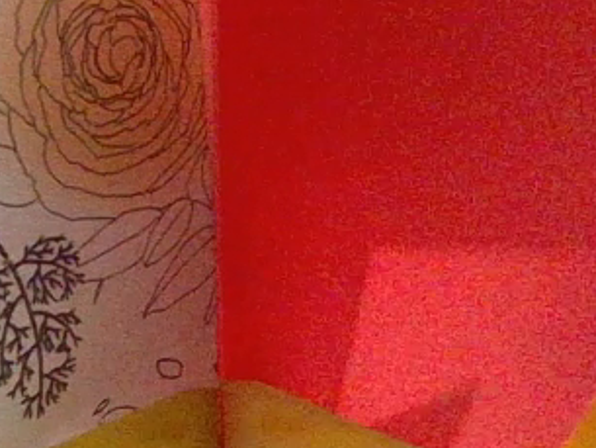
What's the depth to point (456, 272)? 5.0 in from the camera.
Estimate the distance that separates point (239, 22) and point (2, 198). That's roughly 1.6 in.
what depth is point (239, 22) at 4.0 in, roughly.
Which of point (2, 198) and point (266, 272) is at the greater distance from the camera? Point (266, 272), it's more distant.
